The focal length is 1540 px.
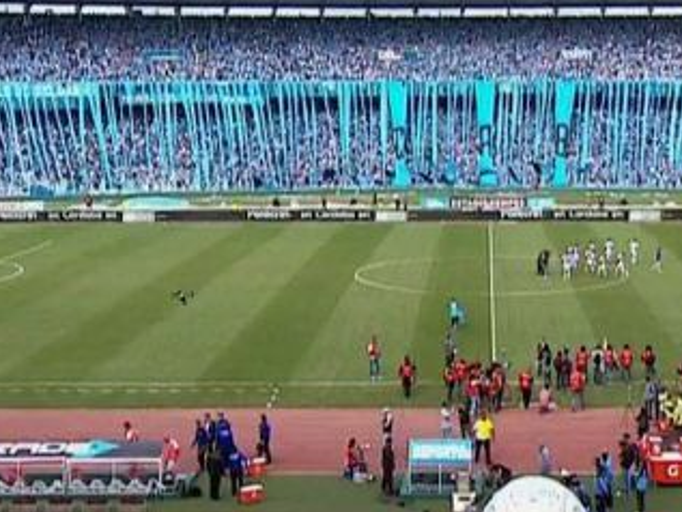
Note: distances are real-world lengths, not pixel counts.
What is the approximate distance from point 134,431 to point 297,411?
12.4 ft

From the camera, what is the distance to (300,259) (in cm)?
6251

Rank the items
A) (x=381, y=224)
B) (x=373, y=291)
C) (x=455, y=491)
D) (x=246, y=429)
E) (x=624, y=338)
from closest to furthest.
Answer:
1. (x=455, y=491)
2. (x=246, y=429)
3. (x=624, y=338)
4. (x=373, y=291)
5. (x=381, y=224)

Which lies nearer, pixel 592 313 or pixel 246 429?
pixel 246 429

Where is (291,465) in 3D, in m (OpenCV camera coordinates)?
(-0.96, 4.14, 30.58)

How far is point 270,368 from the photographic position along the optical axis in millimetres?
39688

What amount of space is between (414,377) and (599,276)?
770 inches

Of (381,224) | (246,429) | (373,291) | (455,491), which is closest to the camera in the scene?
(455,491)

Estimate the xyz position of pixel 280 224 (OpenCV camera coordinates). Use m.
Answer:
(-3.04, -1.59, 78.74)

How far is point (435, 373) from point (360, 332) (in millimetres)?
6041

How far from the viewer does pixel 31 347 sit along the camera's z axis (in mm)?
43507

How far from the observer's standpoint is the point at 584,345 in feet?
136

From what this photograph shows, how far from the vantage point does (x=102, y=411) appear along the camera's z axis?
3559 centimetres

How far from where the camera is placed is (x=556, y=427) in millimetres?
33293

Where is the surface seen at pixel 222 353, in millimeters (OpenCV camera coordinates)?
(-3163, 2634, 41812)

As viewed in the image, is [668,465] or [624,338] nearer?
[668,465]

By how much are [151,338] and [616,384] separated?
14.0 meters

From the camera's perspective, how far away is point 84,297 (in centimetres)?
5275

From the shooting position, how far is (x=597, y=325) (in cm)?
4470

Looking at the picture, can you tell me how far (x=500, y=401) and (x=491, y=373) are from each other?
0.68m

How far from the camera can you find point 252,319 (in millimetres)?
47251

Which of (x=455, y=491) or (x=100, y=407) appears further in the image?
(x=100, y=407)

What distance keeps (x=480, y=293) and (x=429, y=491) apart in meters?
23.9
